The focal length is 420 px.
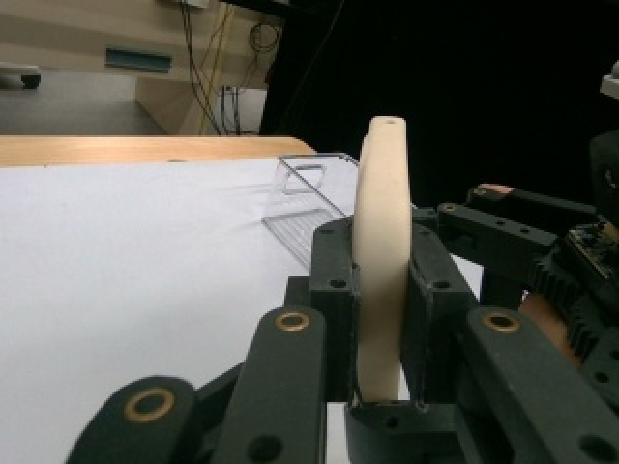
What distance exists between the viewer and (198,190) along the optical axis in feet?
1.459

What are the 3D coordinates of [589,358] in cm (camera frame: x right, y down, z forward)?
(7.3, 3.3, 10.5)

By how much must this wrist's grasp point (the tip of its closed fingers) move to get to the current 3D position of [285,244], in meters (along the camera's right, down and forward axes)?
(-0.038, 0.005, 0.300)

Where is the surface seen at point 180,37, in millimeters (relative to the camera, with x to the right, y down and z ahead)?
(-437, -664, 1448)

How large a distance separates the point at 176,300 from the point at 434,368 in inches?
10.44

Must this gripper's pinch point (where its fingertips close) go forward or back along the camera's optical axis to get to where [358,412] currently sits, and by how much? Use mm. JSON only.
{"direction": "back", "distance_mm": 20}

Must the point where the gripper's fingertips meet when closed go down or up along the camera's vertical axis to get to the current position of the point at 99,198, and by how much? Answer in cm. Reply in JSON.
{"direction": "up", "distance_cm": 3.8}

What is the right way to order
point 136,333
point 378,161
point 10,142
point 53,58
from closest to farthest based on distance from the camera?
point 378,161 → point 136,333 → point 10,142 → point 53,58

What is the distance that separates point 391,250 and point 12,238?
322 millimetres

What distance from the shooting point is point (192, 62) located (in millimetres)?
1521

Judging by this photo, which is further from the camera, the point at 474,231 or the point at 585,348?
the point at 474,231

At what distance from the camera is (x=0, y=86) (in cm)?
174.9

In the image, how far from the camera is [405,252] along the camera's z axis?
0.090 meters

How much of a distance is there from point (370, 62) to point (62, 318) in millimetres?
1232

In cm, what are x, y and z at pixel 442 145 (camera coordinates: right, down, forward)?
(37.7, -24.4, 117.3)

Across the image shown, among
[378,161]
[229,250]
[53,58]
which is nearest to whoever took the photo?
[378,161]

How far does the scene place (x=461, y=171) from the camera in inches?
45.05

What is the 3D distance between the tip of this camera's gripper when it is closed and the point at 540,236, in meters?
0.084

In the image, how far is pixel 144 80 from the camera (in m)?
1.959

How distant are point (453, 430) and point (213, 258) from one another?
303 mm

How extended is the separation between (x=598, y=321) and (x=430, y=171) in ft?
3.765

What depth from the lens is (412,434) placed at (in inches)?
3.65

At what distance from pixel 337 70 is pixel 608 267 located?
4.531 feet

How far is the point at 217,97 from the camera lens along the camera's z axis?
168.5 centimetres

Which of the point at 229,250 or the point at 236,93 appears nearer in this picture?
the point at 229,250

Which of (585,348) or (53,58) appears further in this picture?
(53,58)

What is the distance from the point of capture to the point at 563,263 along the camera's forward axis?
5.67 inches
